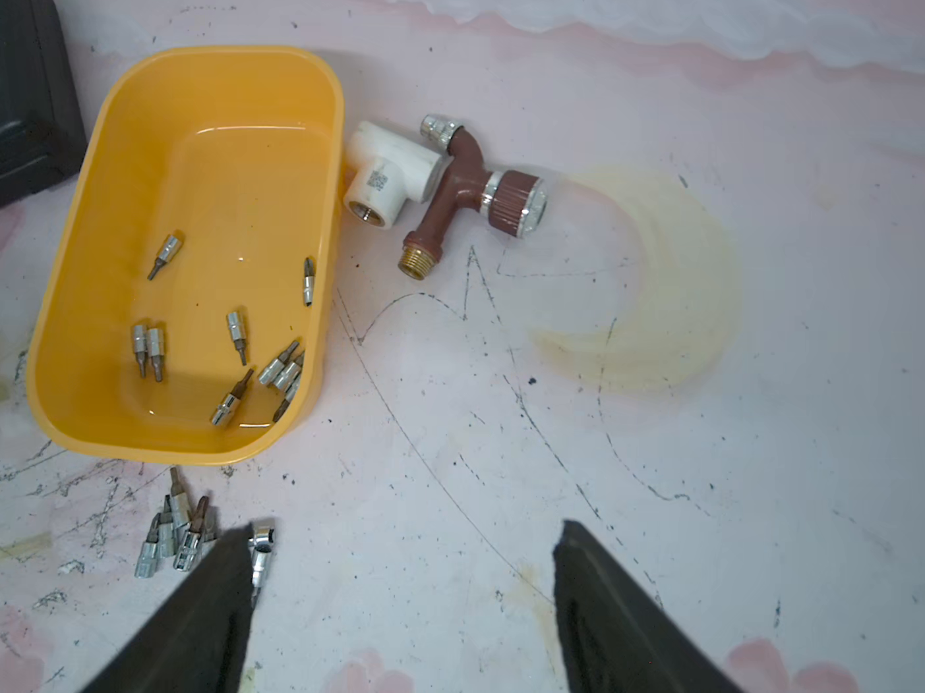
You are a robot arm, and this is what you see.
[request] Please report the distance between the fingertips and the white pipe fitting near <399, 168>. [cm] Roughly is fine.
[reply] ~24 cm.
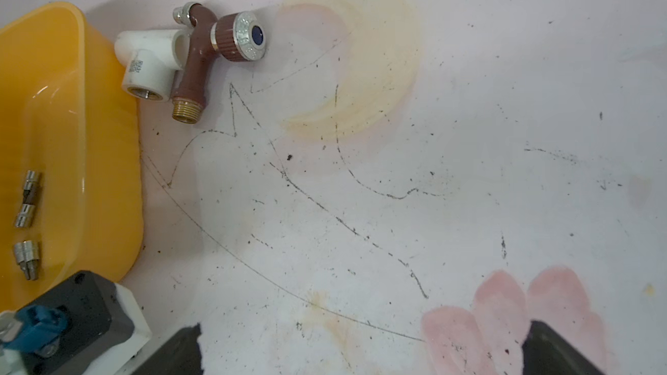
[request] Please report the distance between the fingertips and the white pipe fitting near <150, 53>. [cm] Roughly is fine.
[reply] ~30 cm.
